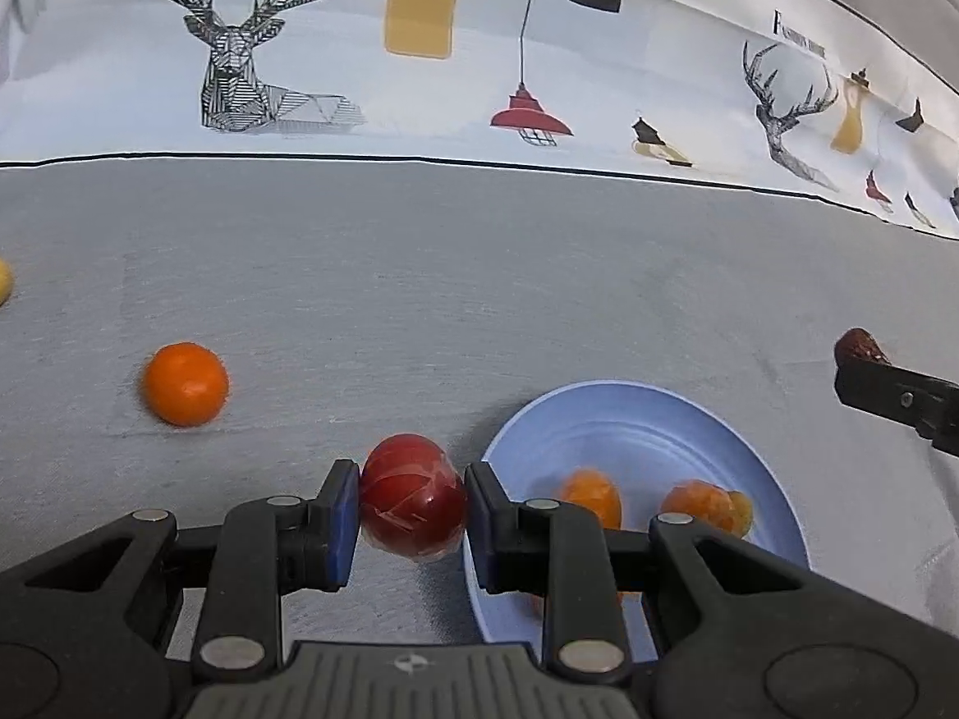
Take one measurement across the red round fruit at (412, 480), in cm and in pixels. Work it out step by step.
True span ≈ 3.0 cm
Edges: (412, 434), (412, 558)
Span in pixels = 558 - 434 = 124 px
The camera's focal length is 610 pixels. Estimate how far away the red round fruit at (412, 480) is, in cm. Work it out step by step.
Distance from the camera = focal length · true span / span in pixels = 610 · 3.0 / 124 = 14.8 cm
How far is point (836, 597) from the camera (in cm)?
6.0
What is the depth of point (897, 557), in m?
0.295
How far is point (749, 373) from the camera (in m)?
0.375
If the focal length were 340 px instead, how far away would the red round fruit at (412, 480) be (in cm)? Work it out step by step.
Distance from the camera = focal length · true span / span in pixels = 340 · 3.0 / 124 = 8.2 cm
